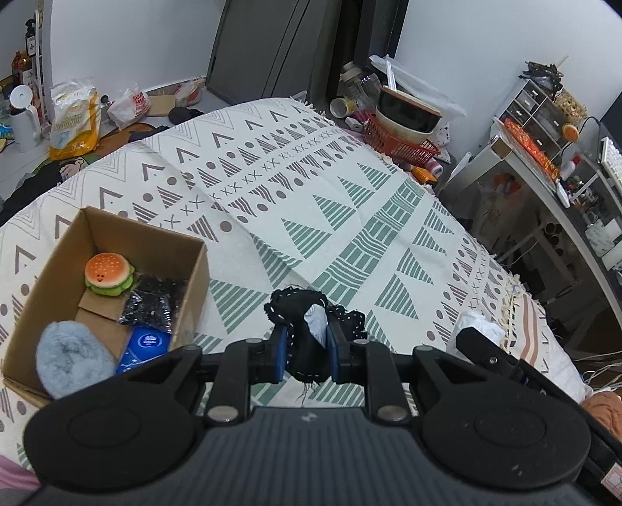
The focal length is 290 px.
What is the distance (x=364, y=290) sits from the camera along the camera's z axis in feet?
1.28

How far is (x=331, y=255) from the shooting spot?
42.4 centimetres

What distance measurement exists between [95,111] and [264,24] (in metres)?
0.85

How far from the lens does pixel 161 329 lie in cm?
25.6

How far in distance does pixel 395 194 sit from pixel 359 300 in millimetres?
290

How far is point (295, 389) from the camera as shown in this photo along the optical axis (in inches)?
11.63

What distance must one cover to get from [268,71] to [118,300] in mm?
1306

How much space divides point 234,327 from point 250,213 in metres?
0.18

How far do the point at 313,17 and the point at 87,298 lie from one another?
126.1 centimetres

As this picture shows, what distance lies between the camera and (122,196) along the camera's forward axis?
35.6 centimetres

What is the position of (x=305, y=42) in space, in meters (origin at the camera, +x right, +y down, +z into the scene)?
(-0.012, -0.929, 0.992)

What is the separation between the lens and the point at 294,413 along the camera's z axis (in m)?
0.06

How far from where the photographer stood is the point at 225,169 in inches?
17.98

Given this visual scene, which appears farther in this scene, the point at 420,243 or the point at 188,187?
the point at 420,243

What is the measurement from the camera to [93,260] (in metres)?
0.27

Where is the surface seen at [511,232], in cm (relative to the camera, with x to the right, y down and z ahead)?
(69.4, -9.1, 81.0)

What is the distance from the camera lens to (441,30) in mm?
682

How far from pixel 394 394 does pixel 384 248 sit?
41.2 centimetres

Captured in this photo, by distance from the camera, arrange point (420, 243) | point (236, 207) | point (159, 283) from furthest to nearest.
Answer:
1. point (420, 243)
2. point (236, 207)
3. point (159, 283)

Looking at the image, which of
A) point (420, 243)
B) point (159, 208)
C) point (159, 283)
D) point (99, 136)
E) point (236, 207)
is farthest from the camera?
point (99, 136)

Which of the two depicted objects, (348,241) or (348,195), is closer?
(348,241)

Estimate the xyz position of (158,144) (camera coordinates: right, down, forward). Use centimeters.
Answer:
(-26.2, -20.2, 43.2)

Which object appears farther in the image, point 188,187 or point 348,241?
point 348,241
